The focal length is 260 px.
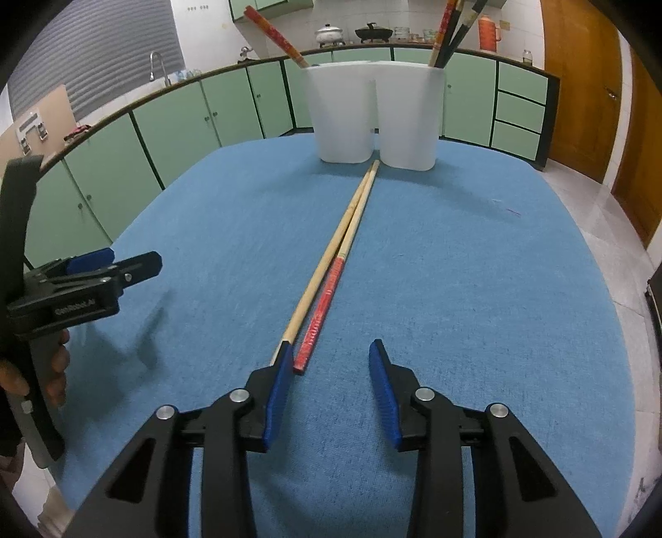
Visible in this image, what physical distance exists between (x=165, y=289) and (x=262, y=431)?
0.577 ft

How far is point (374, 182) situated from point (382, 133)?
0.060 metres

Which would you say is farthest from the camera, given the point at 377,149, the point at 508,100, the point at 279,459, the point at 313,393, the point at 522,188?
the point at 508,100

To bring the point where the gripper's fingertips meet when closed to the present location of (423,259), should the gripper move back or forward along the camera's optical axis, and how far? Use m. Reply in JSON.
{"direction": "forward", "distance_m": 0.039}

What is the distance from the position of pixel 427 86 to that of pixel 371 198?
0.131m

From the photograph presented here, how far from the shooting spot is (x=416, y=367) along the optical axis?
0.121m

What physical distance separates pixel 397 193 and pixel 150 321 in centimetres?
24.6

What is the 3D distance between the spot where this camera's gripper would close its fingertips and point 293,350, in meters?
0.022

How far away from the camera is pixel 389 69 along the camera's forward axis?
171mm

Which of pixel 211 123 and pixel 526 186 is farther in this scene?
pixel 211 123

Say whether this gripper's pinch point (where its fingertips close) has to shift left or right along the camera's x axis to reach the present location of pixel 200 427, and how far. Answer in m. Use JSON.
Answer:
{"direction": "left", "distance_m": 0.042}

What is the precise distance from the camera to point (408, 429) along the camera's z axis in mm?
63

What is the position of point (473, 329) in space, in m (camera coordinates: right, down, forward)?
(0.082, 0.027, 0.128)

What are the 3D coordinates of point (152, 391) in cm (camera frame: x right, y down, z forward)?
(-11.7, 7.2, 12.4)

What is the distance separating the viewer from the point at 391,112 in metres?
0.211

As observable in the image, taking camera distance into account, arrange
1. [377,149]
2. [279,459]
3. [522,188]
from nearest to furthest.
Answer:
1. [279,459]
2. [522,188]
3. [377,149]

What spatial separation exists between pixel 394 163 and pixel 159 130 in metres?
1.436

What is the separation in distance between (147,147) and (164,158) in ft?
0.454

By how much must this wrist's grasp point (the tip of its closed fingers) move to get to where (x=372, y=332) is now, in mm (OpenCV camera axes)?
(22, -8, 9)

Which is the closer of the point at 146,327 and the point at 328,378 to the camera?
the point at 328,378

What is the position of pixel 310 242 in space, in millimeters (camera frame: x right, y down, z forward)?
(-15, -30, 194)

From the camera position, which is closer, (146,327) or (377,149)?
(146,327)

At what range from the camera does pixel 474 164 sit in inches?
10.39

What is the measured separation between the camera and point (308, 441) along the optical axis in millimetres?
103

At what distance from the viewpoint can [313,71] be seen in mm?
191

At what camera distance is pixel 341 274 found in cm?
16.8

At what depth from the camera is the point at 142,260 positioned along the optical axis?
0.146 m
